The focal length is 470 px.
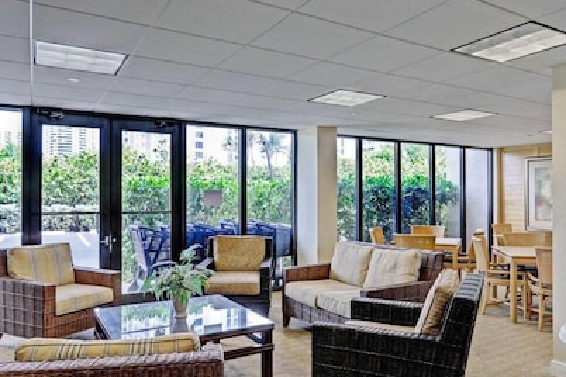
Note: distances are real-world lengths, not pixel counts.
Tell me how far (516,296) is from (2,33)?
17.5 ft

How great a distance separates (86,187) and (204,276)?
8.89 feet

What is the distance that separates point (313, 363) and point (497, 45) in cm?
243

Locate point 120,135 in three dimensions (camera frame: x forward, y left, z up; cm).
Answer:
(581, 198, 64)

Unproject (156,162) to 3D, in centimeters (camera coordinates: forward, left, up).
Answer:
(607, 161, 33)

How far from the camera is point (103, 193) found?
5.73m

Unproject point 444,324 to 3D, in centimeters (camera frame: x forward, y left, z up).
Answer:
(248, -87, -73)

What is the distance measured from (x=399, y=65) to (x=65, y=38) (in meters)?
2.32

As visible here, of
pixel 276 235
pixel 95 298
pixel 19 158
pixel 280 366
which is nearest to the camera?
pixel 280 366

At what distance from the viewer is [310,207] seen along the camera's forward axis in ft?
22.1

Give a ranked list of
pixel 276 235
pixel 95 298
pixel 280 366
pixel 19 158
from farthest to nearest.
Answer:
pixel 276 235, pixel 19 158, pixel 95 298, pixel 280 366

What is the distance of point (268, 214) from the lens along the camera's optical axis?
6.90 meters

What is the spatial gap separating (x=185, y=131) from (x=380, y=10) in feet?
13.6

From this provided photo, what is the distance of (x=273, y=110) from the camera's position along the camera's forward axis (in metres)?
5.42

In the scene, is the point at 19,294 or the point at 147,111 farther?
the point at 147,111

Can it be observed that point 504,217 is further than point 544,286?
Yes

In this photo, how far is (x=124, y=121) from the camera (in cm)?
584

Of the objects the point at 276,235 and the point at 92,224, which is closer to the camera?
the point at 92,224

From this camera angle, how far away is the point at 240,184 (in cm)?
664

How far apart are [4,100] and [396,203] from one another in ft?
19.5

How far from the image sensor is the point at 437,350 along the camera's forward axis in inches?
96.7

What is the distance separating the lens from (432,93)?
4495 millimetres

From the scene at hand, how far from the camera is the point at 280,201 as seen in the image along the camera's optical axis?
702cm
